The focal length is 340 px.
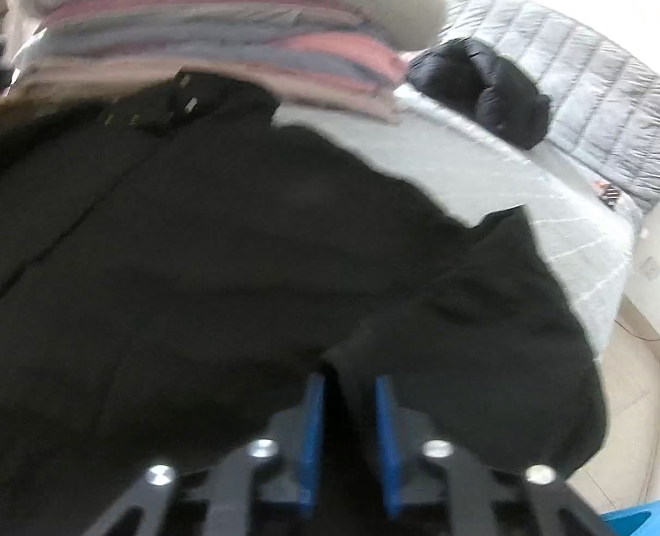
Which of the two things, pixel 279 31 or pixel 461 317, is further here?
pixel 279 31

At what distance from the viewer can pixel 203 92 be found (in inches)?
14.90

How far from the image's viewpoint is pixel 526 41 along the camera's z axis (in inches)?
45.13

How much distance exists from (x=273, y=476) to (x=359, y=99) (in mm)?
653

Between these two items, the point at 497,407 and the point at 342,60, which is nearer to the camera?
the point at 497,407

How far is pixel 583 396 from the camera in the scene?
0.170 meters

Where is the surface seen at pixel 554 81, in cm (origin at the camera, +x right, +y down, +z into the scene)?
(99.5, -89.2, 110.6)

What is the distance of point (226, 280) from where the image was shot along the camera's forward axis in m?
0.221

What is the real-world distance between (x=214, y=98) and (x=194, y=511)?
0.438 metres

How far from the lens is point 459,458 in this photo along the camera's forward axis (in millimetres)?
76

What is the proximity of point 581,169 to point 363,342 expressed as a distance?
4.812ft

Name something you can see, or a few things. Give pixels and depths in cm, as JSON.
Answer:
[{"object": "coat", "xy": [218, 277], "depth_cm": 22.1}]

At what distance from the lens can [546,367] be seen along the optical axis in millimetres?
180

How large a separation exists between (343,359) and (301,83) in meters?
0.564

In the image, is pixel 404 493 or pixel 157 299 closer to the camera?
pixel 404 493

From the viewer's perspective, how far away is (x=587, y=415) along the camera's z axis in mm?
166

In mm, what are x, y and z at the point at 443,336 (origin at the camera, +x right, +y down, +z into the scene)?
(65, 39, 184)

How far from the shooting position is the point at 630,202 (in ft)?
3.091
